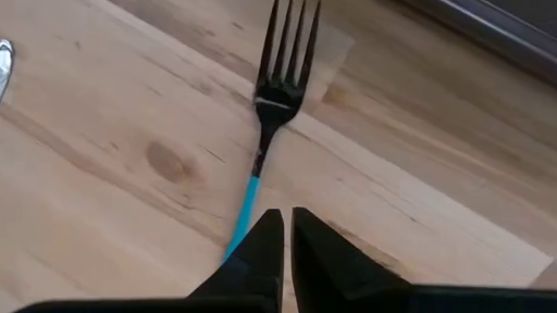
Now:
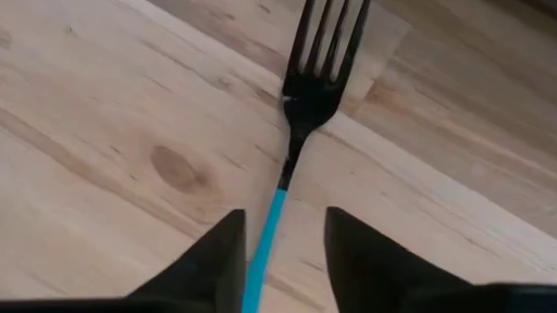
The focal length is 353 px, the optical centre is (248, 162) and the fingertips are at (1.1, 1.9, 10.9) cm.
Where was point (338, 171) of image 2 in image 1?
[301, 160]
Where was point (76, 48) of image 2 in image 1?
[81, 58]
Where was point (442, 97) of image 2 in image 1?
[383, 98]
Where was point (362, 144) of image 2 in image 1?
[320, 138]
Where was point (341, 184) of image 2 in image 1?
[303, 172]
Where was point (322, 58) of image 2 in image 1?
[285, 67]
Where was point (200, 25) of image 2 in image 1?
[186, 40]
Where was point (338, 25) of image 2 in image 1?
[296, 41]
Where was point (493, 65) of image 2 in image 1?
[421, 72]
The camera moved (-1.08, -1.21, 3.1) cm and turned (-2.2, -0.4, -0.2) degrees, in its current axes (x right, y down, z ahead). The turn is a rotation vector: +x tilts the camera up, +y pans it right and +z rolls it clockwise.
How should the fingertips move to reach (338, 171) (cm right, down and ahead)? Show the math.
Match in image 1: (301, 160)
Lens distortion: small
Corrected for the turn = (301, 160) rotated by (2.2, 0.4, 0.2) degrees = (304, 147)
Disparity in x = 304 − 338 = -34 px
Pixels from centre = 304 − 248 = 56 px
Depth = (focal length × move right − pixels from centre × move ahead) / disparity = (353 × (-1.08) − 56 × 3.1) / (-34) = (-381.24 − 173.6) / (-34) = -554.84 / (-34) = 16.3 cm
Right of the camera = (x − centre x) × depth / focal length = (338 − 248) × 16.3 / 353 = 4.2 cm
Down from the camera = (y − centre y) × depth / focal length = (171 − 162) × 16.3 / 353 = 0.4 cm
Offset = (right, down, depth) − fingertips = (4.2, 0.4, 16.3) − (1.1, 1.9, 10.9) = (3.1, -1.5, 5.4) cm
If I closed now, would that point be between the fingertips? no
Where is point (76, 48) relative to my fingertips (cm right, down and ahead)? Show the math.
Match in image 1: (81, 58)
Lens distortion: small
Corrected for the turn = (81, 58) rotated by (2.2, 0.4, 0.2) degrees = (82, 43)
Disparity in x = 82 − 76 = 6 px, too small to triangulate
Depth by eye ≈ 17.2 cm
Right of the camera = (x − centre x) × depth / focal length = (76 − 248) × 17.2 / 353 = -8.4 cm
Down from the camera = (y − centre y) × depth / focal length = (48 − 162) × 17.2 / 353 = -5.6 cm
Offset = (right, down, depth) − fingertips = (-8.4, -5.6, 17.2) − (1.1, 1.9, 10.9) = (-9.5, -7.5, 6.3) cm
If I closed now, would that point be between the fingertips? no
